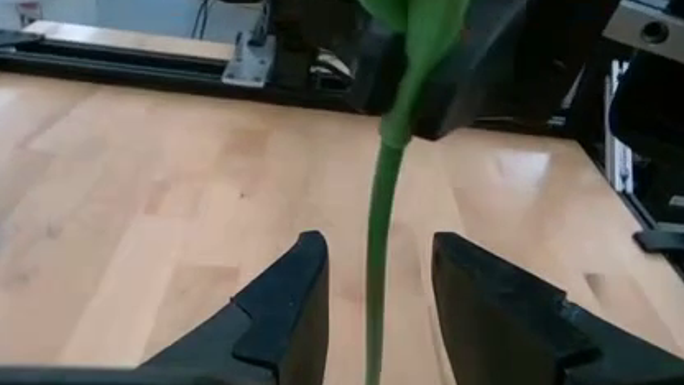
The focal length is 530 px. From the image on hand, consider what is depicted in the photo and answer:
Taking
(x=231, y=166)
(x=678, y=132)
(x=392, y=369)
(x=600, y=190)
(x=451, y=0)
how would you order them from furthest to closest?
(x=600, y=190)
(x=231, y=166)
(x=392, y=369)
(x=678, y=132)
(x=451, y=0)

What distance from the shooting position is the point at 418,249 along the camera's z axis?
46.3cm

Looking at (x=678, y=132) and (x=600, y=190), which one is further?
(x=600, y=190)

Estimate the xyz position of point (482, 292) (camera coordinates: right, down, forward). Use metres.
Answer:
(0.021, 0.015, 0.081)

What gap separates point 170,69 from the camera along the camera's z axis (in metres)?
0.672

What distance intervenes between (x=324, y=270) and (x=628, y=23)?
97mm

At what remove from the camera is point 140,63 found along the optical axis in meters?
0.680

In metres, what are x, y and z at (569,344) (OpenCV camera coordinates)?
(0.027, 0.018, 0.063)

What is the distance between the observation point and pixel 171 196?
47.5cm

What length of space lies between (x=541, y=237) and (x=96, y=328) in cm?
38.5

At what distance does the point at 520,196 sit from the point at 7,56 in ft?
2.053

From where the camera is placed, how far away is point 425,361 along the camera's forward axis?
36.0cm

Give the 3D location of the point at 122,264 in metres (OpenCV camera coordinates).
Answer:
(-0.164, 0.053, 0.396)

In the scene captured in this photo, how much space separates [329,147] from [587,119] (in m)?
0.336

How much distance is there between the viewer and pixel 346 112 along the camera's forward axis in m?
0.666

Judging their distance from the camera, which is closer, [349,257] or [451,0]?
[451,0]

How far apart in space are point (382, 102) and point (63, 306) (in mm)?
342

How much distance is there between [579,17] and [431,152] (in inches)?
19.69

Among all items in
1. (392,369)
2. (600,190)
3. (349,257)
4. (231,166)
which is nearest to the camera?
(392,369)

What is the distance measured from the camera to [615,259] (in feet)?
1.617

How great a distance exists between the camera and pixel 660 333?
1.380ft

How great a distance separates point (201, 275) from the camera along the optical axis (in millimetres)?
397

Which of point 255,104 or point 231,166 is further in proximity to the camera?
point 255,104
